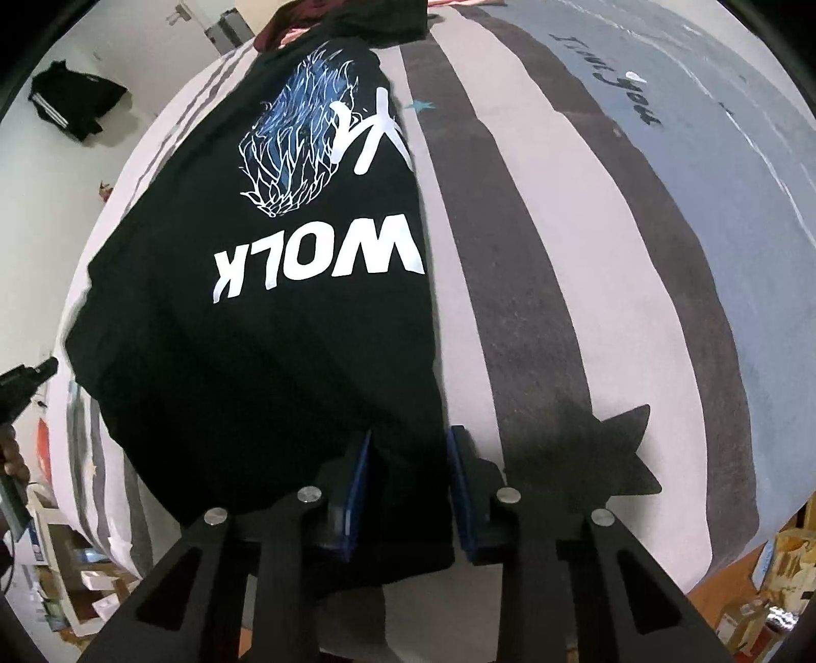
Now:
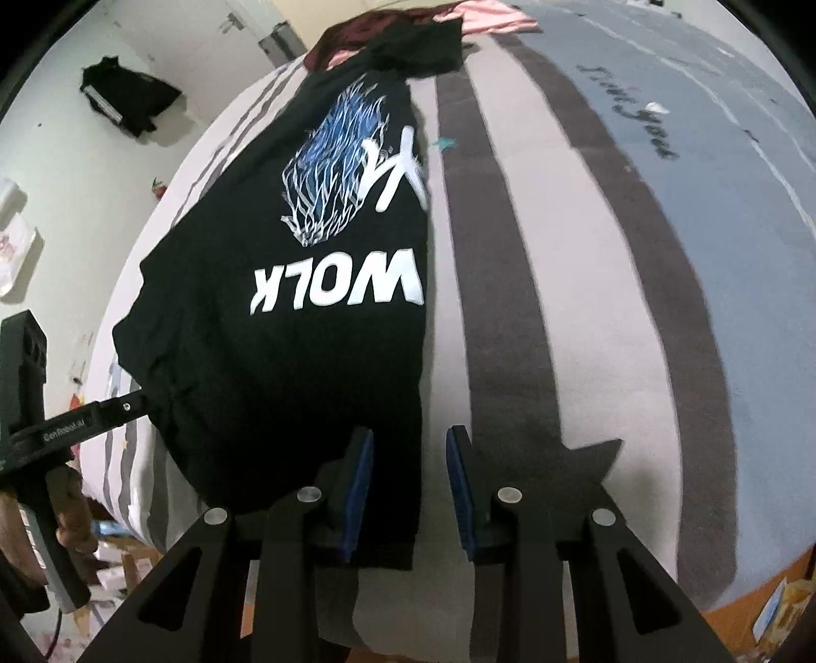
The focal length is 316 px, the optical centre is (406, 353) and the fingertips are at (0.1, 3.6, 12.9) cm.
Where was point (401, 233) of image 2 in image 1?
[389, 197]
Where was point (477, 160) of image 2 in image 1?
[459, 122]
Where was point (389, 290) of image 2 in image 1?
[384, 259]
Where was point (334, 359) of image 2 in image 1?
[319, 345]
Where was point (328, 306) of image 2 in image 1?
[308, 279]
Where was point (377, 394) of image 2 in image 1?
[378, 380]
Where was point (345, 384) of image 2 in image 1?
[337, 373]
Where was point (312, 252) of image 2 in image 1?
[282, 224]
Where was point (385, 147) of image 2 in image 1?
[358, 108]
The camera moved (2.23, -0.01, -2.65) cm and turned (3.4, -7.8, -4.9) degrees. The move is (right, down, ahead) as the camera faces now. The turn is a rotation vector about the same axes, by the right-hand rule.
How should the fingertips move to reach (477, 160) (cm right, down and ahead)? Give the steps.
In image 1: (459, 122)
Lens distortion: too large to triangulate
Estimated depth ~ 21.1 cm
Right of the camera ~ 5.6 cm
Down from the camera ~ -15.3 cm
From the fingertips = (right, down, depth) - fingertips = (5.6, -15.3, 21.1) - (0.1, 3.6, 12.9) = (5.5, -18.9, 8.2) cm
Between the fingers? no
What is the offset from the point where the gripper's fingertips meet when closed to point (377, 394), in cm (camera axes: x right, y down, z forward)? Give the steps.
In image 1: (378, 380)
Lens distortion: small
Corrected for the turn = (378, 380) rotated by (-3.4, 7.8, 4.9) degrees = (418, 398)
Parallax in x = 418 - 377 = 41 px
Pixels from centre = 418 - 406 = 12 px
Depth = (focal length * move right - pixels from centre * move ahead) / parallax = (316 * 2.23 - 12 * (-2.65)) / 41 = (704.68 - (-31.8)) / 41 = 736.48 / 41 = 18.0 cm
Right of the camera = (x - centre x) * depth / focal length = (377 - 406) * 18.0 / 316 = -1.7 cm
Down from the camera = (y - centre y) * depth / focal length = (394 - 353) * 18.0 / 316 = 2.3 cm
From the fingertips = (right, down, depth) - fingertips = (-1.7, 2.3, 18.0) - (0.1, 3.6, 12.9) = (-1.8, -1.3, 5.1) cm
Between the fingers? no
